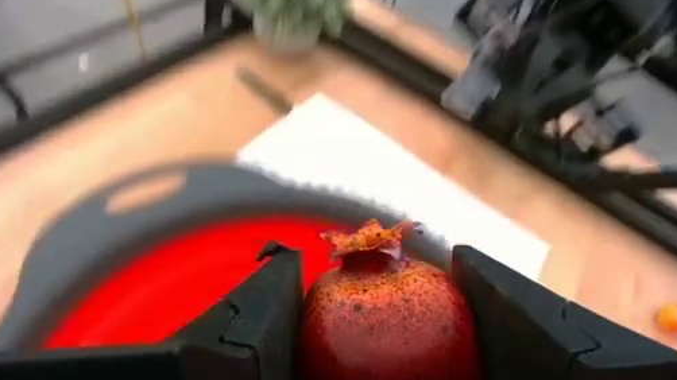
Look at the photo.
Input: Tell me if pixel (109, 57) is beyond 91 cm from the camera. Write 1 for yes and 0 for no.
Output: 1
Input: Work out which of pixel (329, 171) and pixel (441, 307) is closer to the camera.
Output: pixel (441, 307)
Input: From the camera, how far is pixel (456, 107), in centimeters? Round it. Just the number.
Output: 60
Input: Looking at this photo, is pixel (395, 290) or pixel (80, 28) farther from where the picture was taken?
Output: pixel (80, 28)
Input: What is the distance between the camera and pixel (563, 46), in centimeters? Round it. Just the number.
Output: 36
Input: what's the real distance pixel (329, 171) to pixel (80, 28)
[centimeters] Round it. Just the number.
Output: 204
Input: Q: distance between pixel (563, 46) and pixel (441, 307), in centimeters? Round it. Just the number.
Output: 35
Input: Please compute the straight-line distance between pixel (395, 290) and pixel (109, 57). [centimeters] Round it. Just the number.
Output: 207
